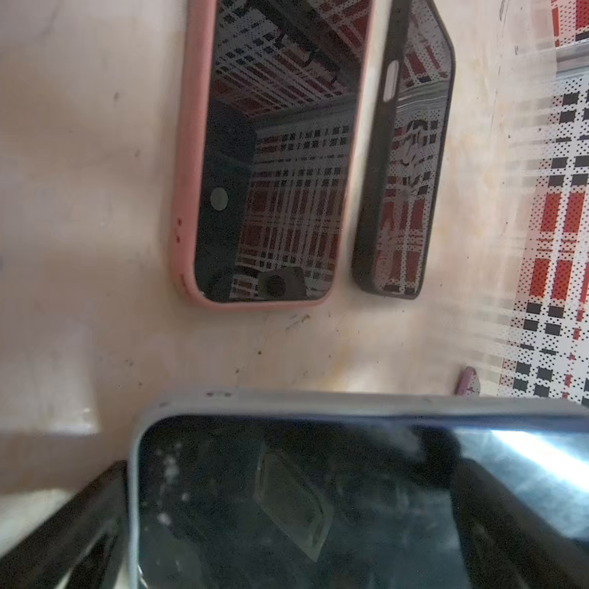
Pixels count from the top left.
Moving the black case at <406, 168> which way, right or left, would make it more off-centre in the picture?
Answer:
right
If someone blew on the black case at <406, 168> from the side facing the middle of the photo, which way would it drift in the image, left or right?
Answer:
right
